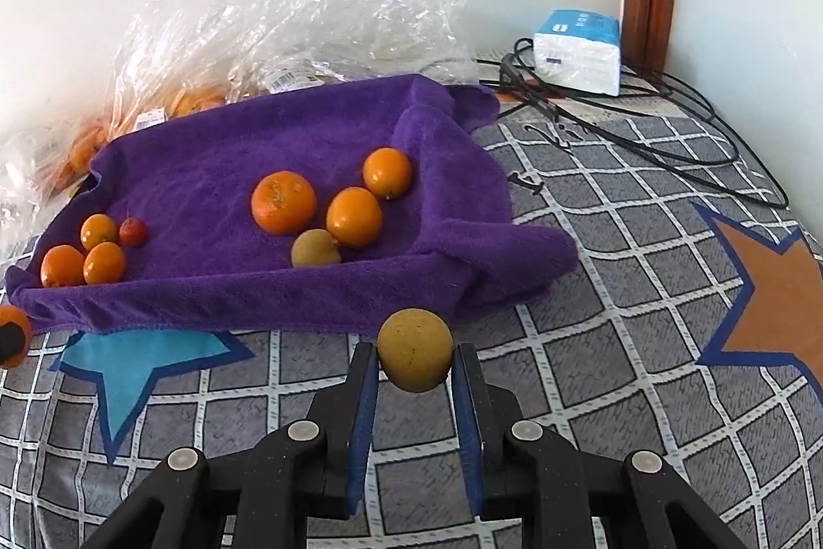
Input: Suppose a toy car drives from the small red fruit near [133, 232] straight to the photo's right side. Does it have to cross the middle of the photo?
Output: yes
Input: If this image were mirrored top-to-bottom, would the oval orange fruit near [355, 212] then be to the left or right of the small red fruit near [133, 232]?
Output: right
